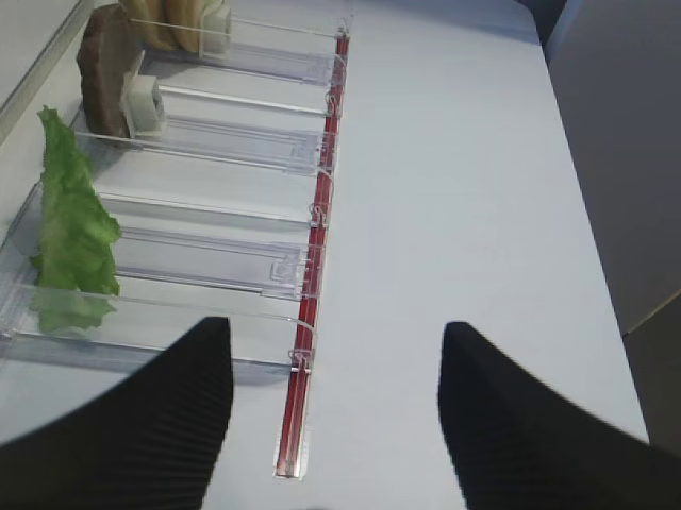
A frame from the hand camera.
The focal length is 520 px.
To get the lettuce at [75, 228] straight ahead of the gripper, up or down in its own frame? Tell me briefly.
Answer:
Go down.
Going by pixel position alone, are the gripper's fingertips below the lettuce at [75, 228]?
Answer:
Yes.
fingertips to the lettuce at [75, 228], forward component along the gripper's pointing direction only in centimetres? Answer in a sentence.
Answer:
Along the tool axis, the lettuce at [75, 228] sits beyond the tool tip by 18.2 cm.
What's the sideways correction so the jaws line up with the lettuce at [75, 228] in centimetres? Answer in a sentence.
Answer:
To be in line with the lettuce at [75, 228], the fingertips should slide 15.5 cm to the left.
